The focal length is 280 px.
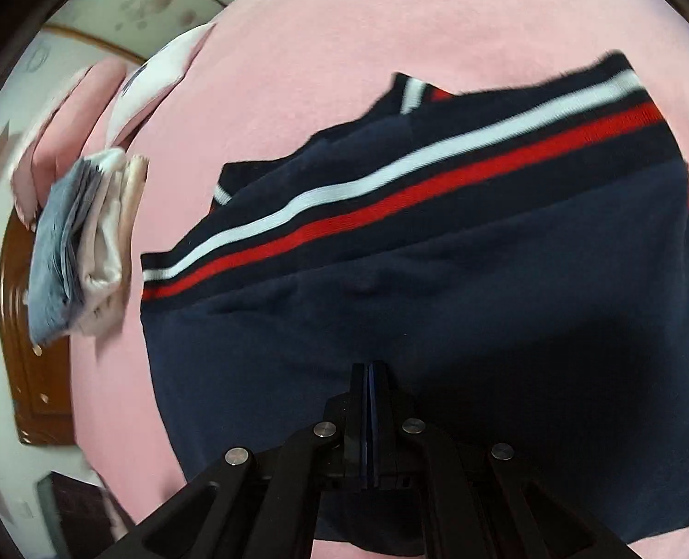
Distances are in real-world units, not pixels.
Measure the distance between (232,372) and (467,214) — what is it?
14.5cm

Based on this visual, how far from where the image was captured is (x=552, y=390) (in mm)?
80

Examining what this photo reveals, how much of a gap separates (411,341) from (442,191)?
63mm

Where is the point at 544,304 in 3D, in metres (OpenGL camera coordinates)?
(0.074, -0.008, -0.086)

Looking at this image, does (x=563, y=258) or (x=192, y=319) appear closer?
(x=563, y=258)

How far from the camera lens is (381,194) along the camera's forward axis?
0.400ft

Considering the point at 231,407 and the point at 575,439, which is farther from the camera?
the point at 231,407

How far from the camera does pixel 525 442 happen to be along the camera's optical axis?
0.08 metres

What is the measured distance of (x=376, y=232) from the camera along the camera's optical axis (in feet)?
0.40

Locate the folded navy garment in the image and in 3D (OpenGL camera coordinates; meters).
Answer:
(446, 337), at (0.039, -0.022, -0.102)

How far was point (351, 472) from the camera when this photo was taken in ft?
0.20

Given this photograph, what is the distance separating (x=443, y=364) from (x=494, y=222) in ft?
0.20

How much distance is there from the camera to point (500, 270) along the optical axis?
0.317 ft

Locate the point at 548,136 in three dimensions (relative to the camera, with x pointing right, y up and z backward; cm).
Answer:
(8.7, 6.6, -8.8)

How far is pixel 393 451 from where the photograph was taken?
64 mm

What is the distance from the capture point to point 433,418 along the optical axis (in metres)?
0.10
